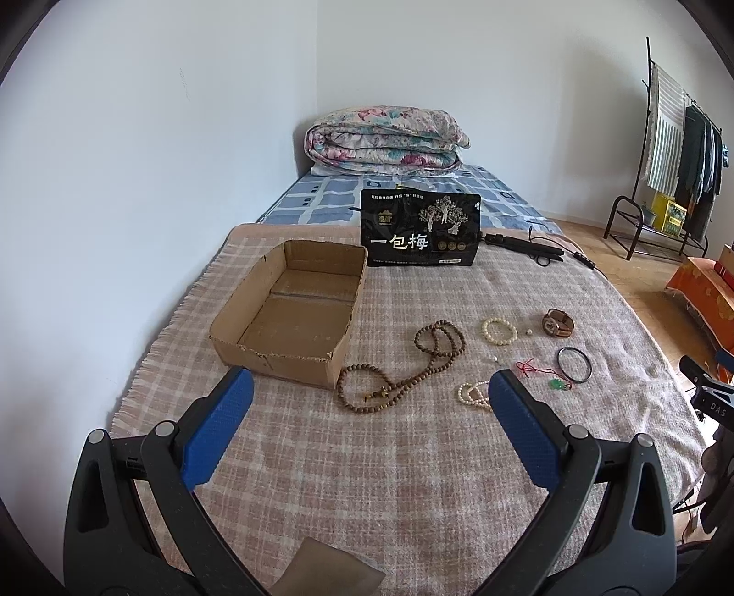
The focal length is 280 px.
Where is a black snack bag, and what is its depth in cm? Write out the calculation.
Location: (420, 229)
Edge pixels: (416, 189), (416, 265)
Span in pixels = 265 − 189 = 76 px
Physical span ≈ 14.8 cm
Depth = focal length × physical span ÷ span in pixels = 280 × 14.8 ÷ 76 = 54.5 cm
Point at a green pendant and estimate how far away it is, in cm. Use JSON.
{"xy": [559, 384], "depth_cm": 31.4}
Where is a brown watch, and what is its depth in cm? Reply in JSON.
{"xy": [558, 322], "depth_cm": 41.6}
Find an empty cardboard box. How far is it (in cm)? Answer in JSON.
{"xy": [293, 302], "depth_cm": 45.2}
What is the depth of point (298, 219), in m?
0.782
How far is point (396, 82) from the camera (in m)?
1.318
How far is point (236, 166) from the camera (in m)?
0.648
